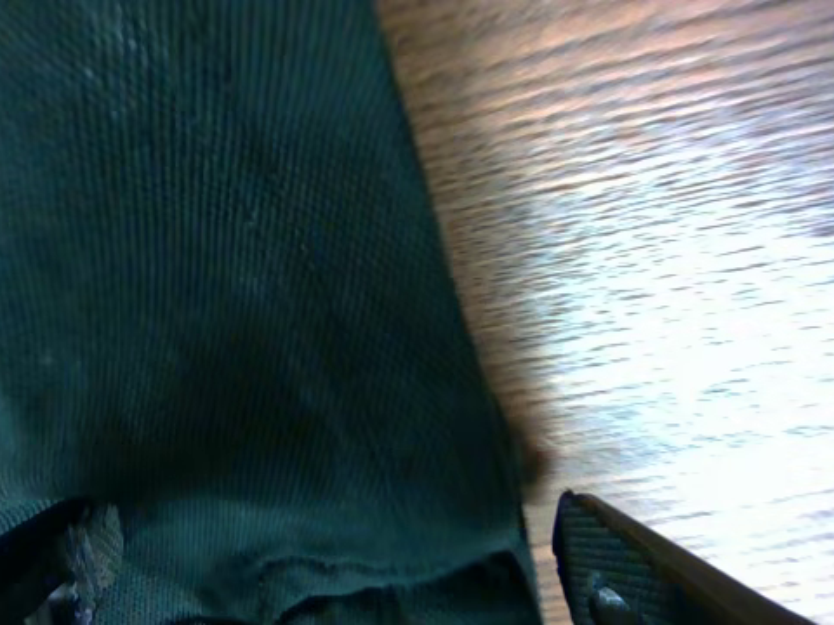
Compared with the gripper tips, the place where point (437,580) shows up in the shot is lower.
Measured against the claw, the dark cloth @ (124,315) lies left.
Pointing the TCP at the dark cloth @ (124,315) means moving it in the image up.
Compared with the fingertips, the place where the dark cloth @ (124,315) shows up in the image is higher.
